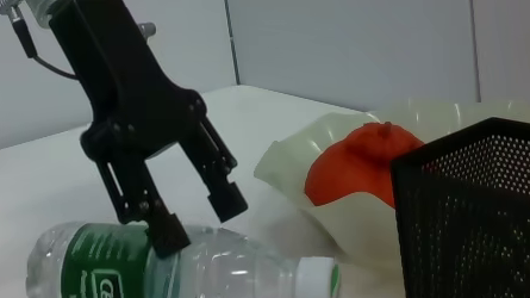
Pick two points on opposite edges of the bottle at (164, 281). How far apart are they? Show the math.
Actual size: about 18.0 cm
Opposite edges: (26, 278), (338, 287)
Size in pixels = sqrt((338 - 26)^2 + (287 - 278)^2) = 312 px
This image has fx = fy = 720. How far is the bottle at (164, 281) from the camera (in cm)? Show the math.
Depth = focal length * actual size / size in pixels = 720 * 18.0 / 312 = 41.5 cm
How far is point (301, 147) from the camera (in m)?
0.55
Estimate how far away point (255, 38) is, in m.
0.92
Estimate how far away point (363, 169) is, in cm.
46.3
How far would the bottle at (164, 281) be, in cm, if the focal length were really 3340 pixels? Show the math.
Depth = focal length * actual size / size in pixels = 3340 * 18.0 / 312 = 192.7 cm
